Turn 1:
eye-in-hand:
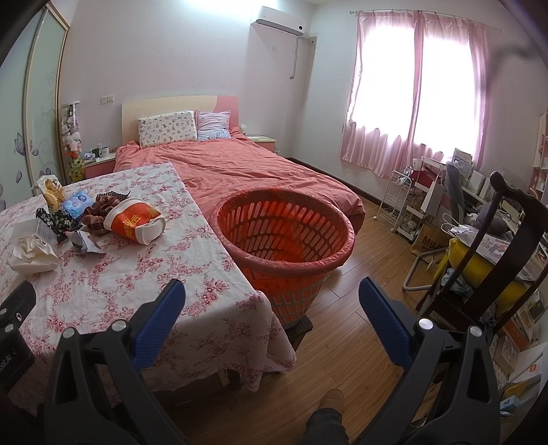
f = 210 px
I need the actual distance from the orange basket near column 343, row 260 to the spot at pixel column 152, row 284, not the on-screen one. 0.28 metres.
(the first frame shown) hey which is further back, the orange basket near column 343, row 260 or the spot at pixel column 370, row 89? The spot at pixel column 370, row 89.
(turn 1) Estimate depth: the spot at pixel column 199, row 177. 1.24 metres.
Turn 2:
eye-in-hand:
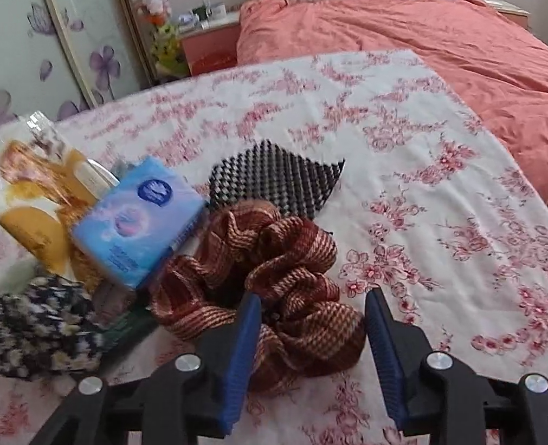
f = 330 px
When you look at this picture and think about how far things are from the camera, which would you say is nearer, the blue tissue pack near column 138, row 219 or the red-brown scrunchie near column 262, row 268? The red-brown scrunchie.
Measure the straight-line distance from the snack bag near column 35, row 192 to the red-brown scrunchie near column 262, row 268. 0.15 metres.
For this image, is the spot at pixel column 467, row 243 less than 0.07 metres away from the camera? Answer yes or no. No.
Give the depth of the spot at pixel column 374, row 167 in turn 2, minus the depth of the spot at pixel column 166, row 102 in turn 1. -1.71 metres.
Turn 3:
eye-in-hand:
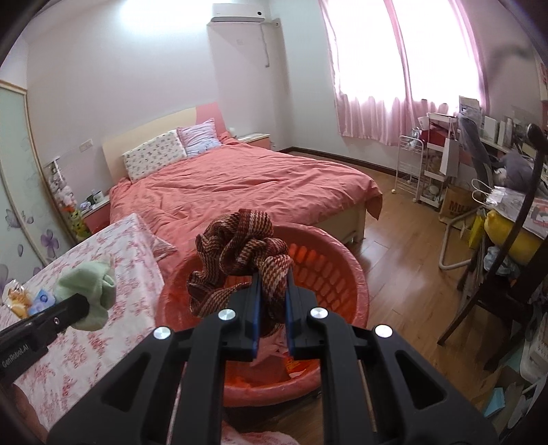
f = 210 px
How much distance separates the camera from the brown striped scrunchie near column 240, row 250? 0.12 metres.
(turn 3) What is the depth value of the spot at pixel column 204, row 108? 2.22 metres.
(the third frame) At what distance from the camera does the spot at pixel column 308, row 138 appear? 2.92 metres.
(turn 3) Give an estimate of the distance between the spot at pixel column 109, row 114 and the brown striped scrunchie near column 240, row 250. 2.64 metres.
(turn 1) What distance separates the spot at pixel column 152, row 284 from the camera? 0.22 metres.
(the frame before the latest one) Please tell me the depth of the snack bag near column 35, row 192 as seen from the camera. 0.16 metres.
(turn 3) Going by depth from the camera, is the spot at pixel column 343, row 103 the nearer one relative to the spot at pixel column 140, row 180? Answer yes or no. No.
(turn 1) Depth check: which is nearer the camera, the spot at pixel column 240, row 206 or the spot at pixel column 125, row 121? The spot at pixel column 240, row 206.
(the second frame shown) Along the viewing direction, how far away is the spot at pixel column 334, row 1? 1.60 metres.
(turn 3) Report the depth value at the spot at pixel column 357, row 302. 0.21 metres.
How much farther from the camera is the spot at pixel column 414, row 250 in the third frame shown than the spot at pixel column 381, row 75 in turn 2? 0.84 metres.
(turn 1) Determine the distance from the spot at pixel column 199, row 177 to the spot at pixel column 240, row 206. 0.88 metres.
